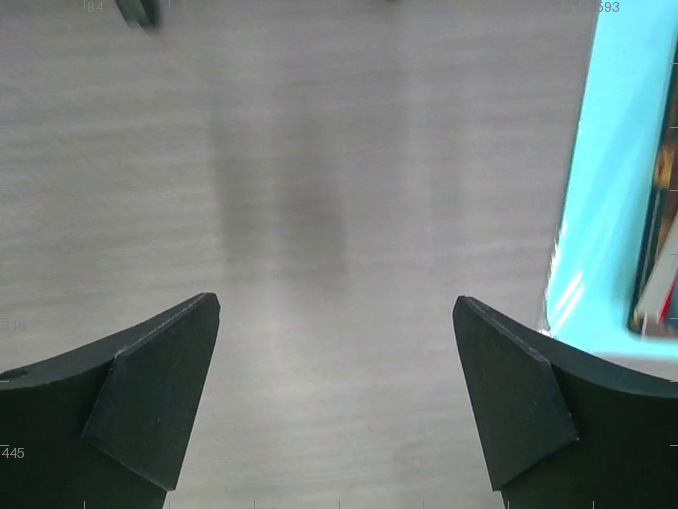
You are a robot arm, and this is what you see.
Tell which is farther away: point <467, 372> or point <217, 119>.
point <217, 119>
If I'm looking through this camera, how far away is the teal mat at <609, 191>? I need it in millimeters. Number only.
272
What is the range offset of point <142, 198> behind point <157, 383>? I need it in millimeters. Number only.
156
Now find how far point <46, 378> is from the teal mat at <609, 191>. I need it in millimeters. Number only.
311
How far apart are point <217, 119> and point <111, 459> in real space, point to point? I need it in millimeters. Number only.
213
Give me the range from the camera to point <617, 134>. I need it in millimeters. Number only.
267
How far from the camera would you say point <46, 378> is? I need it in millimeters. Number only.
70
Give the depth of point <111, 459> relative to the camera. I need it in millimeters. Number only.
82
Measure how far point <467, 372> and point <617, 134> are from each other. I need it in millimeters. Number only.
225
